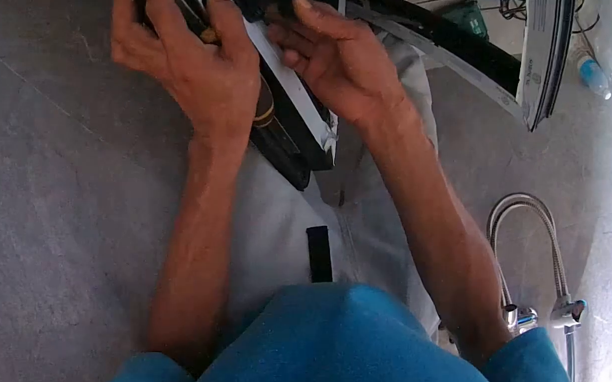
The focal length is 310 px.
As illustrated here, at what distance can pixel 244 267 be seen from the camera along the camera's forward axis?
309 millimetres

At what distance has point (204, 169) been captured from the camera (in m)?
0.223

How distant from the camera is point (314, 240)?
35.6 centimetres

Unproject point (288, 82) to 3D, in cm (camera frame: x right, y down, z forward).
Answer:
(-1.6, -10.6, 28.6)

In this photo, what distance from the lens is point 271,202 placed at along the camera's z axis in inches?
13.77

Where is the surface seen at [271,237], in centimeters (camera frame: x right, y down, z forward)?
(-3.8, 5.2, 33.8)

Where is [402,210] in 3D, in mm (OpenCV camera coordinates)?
(90, 17, 276)

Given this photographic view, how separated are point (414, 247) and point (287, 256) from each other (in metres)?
0.141

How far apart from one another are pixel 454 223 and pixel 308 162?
19.2cm

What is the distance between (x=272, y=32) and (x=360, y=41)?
0.269 feet

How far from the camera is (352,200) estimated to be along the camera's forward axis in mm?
441

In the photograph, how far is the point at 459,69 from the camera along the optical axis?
43.5cm

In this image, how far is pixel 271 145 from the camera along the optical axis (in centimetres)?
35.0

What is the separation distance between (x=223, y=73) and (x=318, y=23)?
0.093m

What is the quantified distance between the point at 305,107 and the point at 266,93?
0.217 feet

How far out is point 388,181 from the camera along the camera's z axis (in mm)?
270

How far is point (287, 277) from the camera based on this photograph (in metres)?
0.330
